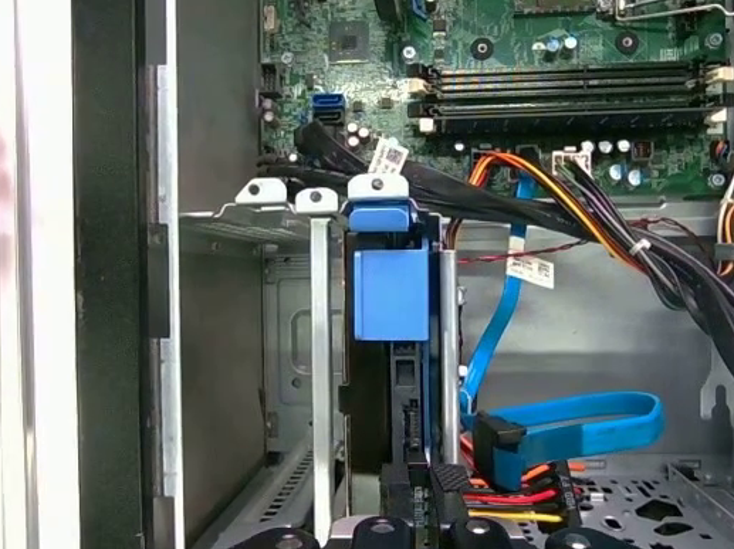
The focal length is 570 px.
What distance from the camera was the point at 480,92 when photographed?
0.293 metres

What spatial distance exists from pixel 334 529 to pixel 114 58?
5.25 inches

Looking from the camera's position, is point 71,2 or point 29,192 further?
point 29,192

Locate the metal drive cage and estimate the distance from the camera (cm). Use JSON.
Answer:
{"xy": [269, 196], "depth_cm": 16.5}

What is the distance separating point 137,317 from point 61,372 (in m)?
0.232

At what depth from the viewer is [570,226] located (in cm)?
24.5

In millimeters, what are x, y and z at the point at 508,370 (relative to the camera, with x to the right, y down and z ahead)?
(80, 55, 315)

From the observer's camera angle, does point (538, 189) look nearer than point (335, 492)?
No

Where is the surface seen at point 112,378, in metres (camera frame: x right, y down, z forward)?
(-0.069, 0.028, 0.154)

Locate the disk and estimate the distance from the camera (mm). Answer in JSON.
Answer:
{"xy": [391, 288], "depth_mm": 162}

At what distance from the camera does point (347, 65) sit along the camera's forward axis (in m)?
0.306

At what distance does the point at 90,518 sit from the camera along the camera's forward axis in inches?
6.09

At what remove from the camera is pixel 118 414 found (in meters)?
0.154

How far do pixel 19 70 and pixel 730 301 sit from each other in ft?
1.332

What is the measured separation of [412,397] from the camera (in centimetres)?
16.6

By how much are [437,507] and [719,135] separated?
25.9cm

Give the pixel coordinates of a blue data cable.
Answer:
(572, 426)

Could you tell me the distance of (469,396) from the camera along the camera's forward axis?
23.3cm

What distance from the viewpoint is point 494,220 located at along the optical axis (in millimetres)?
247
